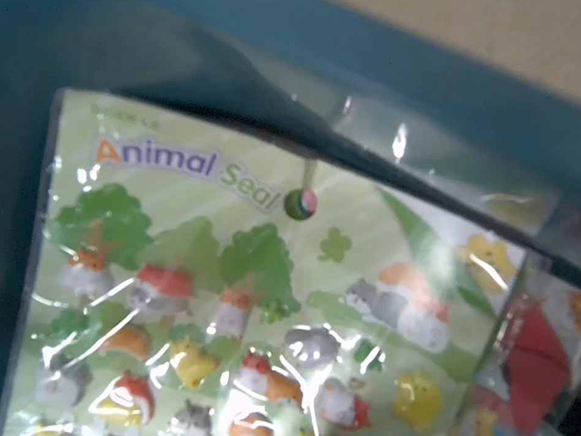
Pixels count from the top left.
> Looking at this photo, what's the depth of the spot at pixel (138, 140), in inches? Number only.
3.5
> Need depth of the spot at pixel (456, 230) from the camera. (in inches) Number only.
3.1
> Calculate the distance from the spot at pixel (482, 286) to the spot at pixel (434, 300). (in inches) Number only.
0.4
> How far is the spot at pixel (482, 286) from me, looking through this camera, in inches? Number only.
3.1
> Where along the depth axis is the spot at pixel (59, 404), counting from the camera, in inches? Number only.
3.9
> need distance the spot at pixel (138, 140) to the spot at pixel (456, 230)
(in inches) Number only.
2.6
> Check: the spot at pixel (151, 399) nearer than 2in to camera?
No.
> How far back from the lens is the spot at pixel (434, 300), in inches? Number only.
3.2
